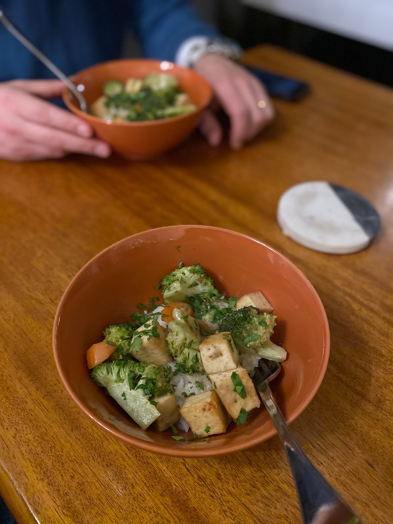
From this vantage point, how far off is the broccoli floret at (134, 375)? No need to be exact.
344mm

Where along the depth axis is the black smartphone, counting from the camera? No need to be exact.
668mm

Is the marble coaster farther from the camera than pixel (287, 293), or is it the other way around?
the marble coaster

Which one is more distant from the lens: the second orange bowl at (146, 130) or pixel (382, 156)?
pixel (382, 156)

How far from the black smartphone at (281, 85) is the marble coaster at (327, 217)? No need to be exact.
261mm

